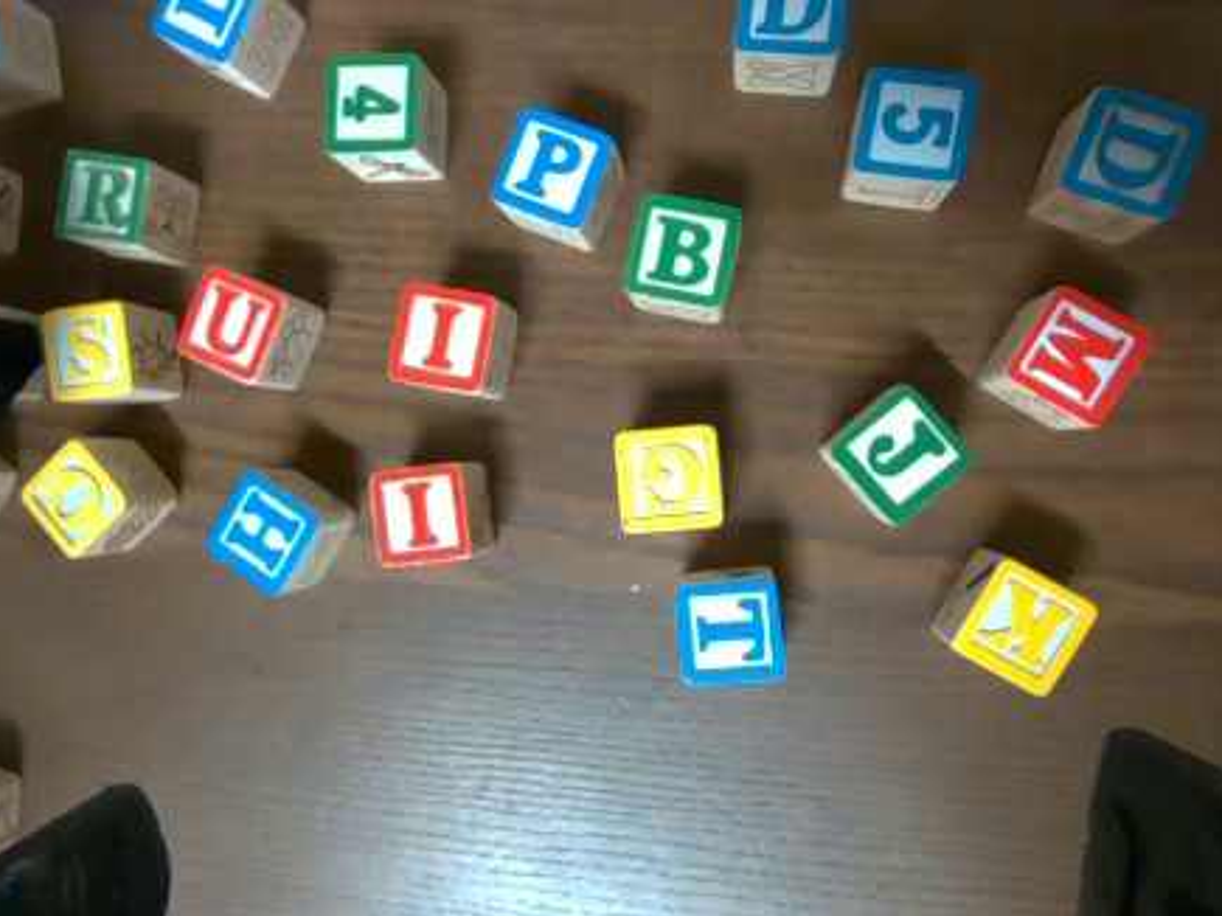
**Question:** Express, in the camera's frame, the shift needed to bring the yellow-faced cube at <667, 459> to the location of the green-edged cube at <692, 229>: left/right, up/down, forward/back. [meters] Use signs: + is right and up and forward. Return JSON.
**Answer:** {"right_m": 0.007, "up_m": 0.067, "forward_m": -0.004}

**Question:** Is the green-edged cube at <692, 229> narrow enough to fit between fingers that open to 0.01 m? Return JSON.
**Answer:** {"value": false}

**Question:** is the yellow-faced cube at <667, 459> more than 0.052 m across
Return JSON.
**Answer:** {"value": false}

